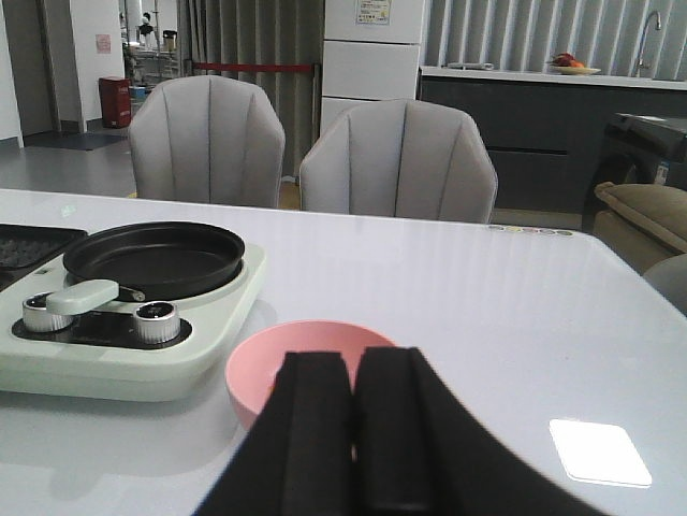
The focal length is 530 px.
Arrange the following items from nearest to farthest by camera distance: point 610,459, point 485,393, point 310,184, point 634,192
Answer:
point 610,459 → point 485,393 → point 310,184 → point 634,192

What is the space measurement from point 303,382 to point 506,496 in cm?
4.4

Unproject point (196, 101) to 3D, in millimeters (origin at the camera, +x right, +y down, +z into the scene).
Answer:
(-480, -481, 1774)

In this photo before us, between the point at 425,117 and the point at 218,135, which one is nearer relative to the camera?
the point at 425,117

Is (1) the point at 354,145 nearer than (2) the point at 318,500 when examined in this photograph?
No

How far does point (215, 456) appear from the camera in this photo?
0.369 m

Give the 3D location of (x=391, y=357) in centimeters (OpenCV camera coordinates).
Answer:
(1.0, 2.3, 10.9)

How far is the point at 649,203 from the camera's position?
1.446 metres

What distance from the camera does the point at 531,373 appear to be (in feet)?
1.591

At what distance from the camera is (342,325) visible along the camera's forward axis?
0.431m

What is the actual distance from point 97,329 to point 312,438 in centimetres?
36.5

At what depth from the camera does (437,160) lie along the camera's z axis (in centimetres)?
132.1

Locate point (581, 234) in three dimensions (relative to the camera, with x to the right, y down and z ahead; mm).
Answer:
(396, -18, 877)

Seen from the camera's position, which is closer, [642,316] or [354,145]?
[642,316]

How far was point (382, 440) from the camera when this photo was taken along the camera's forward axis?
8.5 cm

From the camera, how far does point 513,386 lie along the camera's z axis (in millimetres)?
464

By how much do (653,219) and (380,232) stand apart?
92.4 cm

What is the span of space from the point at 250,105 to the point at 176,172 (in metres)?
0.333

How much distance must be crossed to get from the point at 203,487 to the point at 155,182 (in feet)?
4.949

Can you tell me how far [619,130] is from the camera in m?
2.044

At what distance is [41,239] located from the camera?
23.52 inches

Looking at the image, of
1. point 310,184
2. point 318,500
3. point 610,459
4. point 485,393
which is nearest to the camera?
point 318,500

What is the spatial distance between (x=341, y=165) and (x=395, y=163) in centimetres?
14.2
